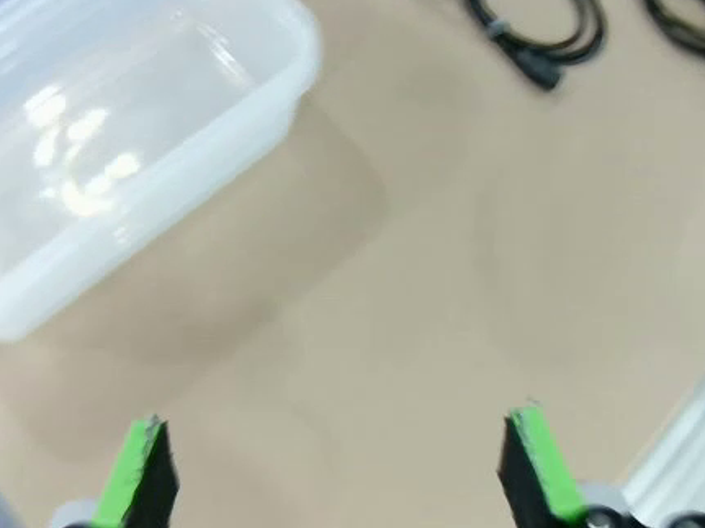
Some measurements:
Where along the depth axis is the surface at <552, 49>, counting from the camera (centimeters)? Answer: 52.3
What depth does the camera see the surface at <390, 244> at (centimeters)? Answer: 45.6
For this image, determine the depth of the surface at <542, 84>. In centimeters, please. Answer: 50.5
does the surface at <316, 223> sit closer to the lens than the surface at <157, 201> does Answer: no
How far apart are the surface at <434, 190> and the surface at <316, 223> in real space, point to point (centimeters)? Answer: 9.9
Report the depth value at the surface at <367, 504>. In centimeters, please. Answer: 40.0
